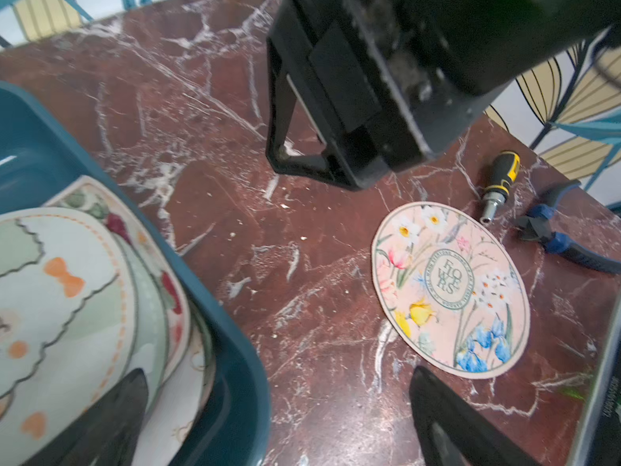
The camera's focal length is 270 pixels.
<question>to point at the stubby black-and-yellow screwdriver @ 506,164 how must the gripper move in left right and up down
Give it in mm.</question>
<answer>295 millimeters to the right and 0 millimeters up</answer>
<question>Along the gripper's pointing direction, how far is the fingertip plane from the stubby black-and-yellow screwdriver @ 506,164, in mm?</question>
<answer>roughly 277 millimeters</answer>
<question>How far am I from the round rose-printed coaster @ 451,291, measured at the fingertips, in mm?</question>
<answer>roughly 266 millimeters</answer>
